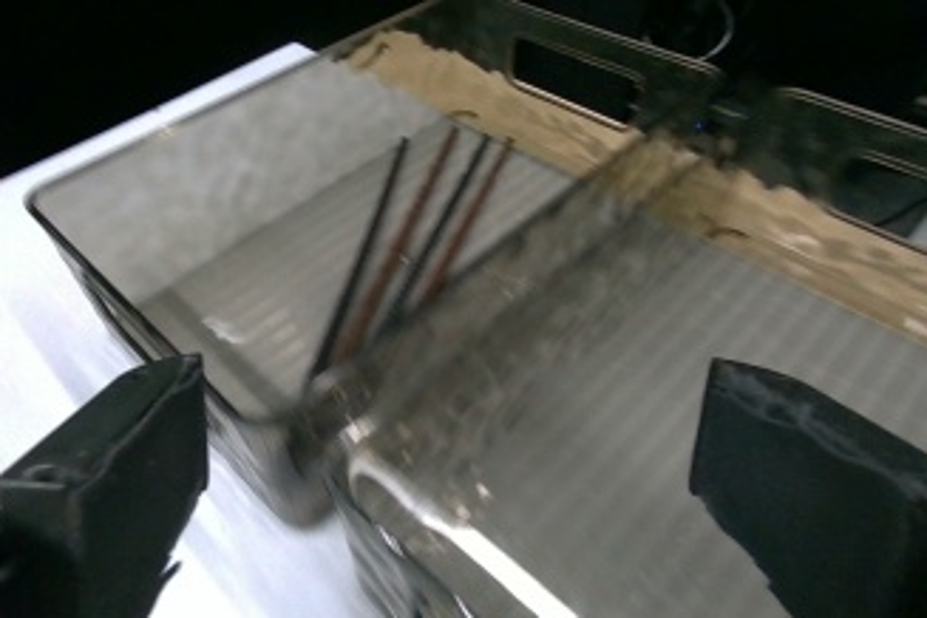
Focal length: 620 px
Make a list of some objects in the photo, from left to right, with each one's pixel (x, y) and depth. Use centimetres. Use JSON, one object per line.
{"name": "black stick", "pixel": [321, 361], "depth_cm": 27.3}
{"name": "brown stick", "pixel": [361, 321], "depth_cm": 28.6}
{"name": "brown stick", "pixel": [454, 245], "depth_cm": 31.4}

